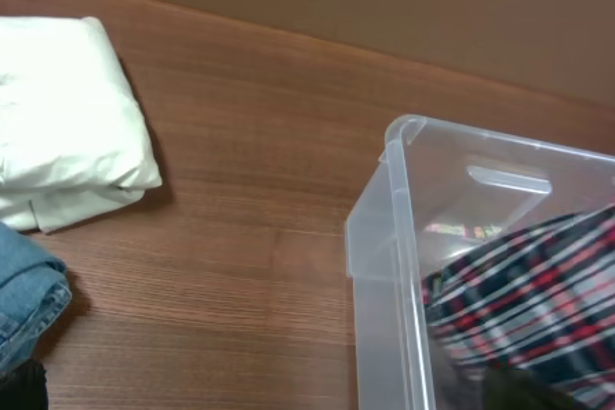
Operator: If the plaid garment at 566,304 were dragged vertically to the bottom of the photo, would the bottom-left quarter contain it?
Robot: no
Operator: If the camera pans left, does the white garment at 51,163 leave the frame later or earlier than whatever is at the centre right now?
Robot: later
